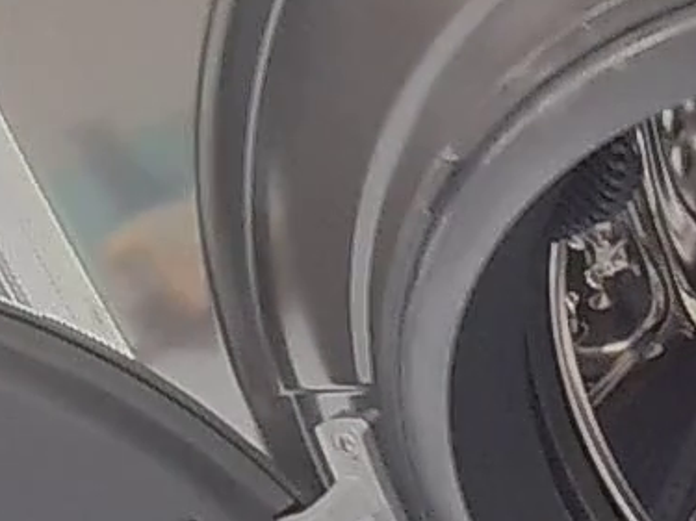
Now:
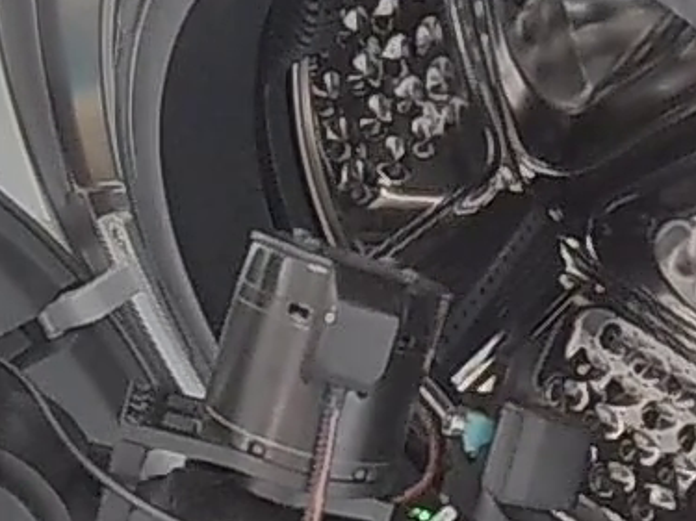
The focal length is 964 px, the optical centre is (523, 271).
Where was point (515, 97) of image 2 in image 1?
[681, 235]
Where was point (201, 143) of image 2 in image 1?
[484, 333]
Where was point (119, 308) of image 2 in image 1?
out of view
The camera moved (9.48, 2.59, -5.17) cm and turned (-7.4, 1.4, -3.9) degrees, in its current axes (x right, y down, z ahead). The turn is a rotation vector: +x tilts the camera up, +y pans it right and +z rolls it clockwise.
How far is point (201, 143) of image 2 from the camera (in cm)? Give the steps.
In image 1: (484, 333)
Lens distortion: too large to triangulate
Depth by eye ≈ 32.7 cm
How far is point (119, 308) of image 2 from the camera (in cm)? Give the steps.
In image 1: out of view, so can't triangulate
Depth by eye ≈ 38.8 cm
